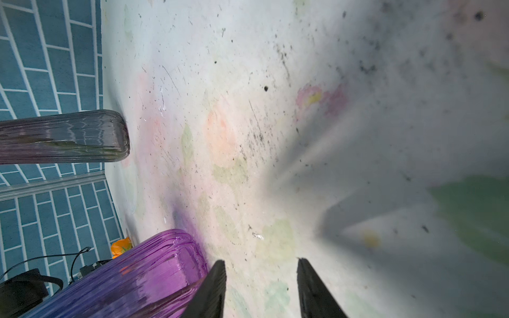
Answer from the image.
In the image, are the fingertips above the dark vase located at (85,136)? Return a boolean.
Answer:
false
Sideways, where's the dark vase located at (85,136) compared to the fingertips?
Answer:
33.8 centimetres left
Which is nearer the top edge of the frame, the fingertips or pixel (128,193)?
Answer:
pixel (128,193)
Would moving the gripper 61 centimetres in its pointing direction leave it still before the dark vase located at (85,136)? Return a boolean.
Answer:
false
